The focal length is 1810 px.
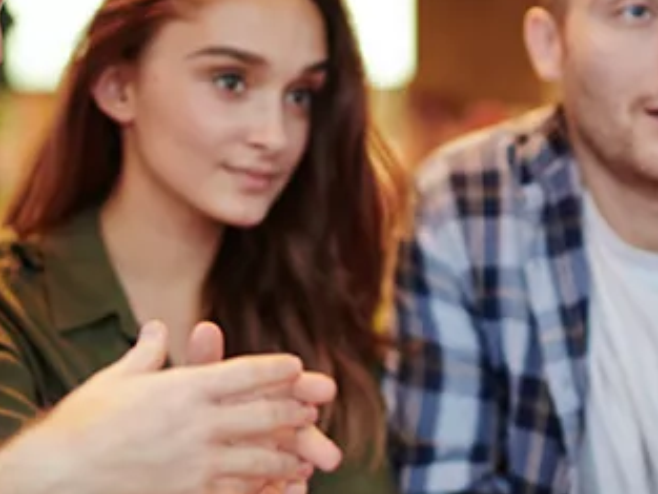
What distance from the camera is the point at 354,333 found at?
250 centimetres

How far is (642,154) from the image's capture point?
244 cm

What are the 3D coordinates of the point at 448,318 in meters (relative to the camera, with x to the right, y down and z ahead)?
(0.17, 0.10, 2.54)

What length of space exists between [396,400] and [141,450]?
1.19m

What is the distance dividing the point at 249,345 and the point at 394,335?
0.71 ft

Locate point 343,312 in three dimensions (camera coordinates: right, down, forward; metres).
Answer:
(0.02, 0.09, 2.50)

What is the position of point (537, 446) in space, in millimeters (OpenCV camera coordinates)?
(281, 270, 2461)

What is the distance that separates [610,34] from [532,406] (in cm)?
52

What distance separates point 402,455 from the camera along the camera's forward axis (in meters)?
2.44

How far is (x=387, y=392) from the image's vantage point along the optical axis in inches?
98.2

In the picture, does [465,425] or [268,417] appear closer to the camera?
[268,417]

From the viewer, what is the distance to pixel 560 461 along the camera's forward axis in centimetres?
246

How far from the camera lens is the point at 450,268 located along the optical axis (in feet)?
8.42

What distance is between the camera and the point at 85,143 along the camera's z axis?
2.58m

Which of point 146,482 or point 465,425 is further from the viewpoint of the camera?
point 465,425

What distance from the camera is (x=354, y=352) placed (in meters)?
2.48

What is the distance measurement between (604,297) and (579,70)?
0.32 metres

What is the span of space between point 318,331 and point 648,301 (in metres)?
0.47

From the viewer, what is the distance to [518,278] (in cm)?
255

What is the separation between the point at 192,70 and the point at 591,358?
0.67m
